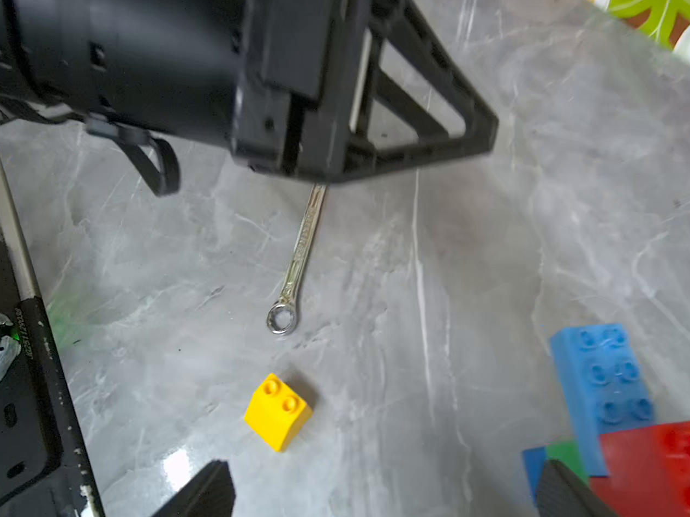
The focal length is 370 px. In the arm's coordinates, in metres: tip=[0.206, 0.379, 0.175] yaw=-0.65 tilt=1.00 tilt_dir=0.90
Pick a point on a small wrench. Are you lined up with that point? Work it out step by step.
Small wrench: pixel (297, 263)
Where the gripper would land, going straight down: (377, 496)
Offset right in the picture: about -0.070 m
Offset up in the picture: about 0.155 m
Picture right, in the arm's axes = (cos(yaw), sin(yaw)) = (cos(-0.65), sin(-0.65)) = (0.796, -0.605)
Picture up, in the arm's axes = (-sin(yaw), cos(yaw)) = (0.605, 0.796)
Move = offset right * picture right + offset up * picture up = -0.070 * (0.796, -0.605) + 0.155 * (0.605, 0.796) = (0.038, 0.166) m
New position = tip + move = (0.206, 0.379) + (0.038, 0.166) = (0.244, 0.545) m
Distance to move = sqrt(0.038^2 + 0.166^2) = 0.170 m
Lined up (within 0.02 m)? 0.170 >= 0.02, so no
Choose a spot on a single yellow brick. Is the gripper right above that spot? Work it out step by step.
Single yellow brick: pixel (278, 411)
Where the gripper would land, going straight down: (377, 496)
Offset right in the picture: about -0.063 m
Offset up in the picture: about 0.042 m
Picture right, in the arm's axes = (cos(yaw), sin(yaw)) = (cos(-0.65), sin(-0.65)) = (0.796, -0.605)
Picture up, in the arm's axes = (-sin(yaw), cos(yaw)) = (0.605, 0.796)
Move = offset right * picture right + offset up * picture up = -0.063 * (0.796, -0.605) + 0.042 * (0.605, 0.796) = (-0.025, 0.072) m
New position = tip + move = (0.206, 0.379) + (-0.025, 0.072) = (0.181, 0.451) m
Distance to move = sqrt((-0.025)^2 + 0.072^2) = 0.076 m
Lined up (within 0.02 m)? 0.076 >= 0.02, so no
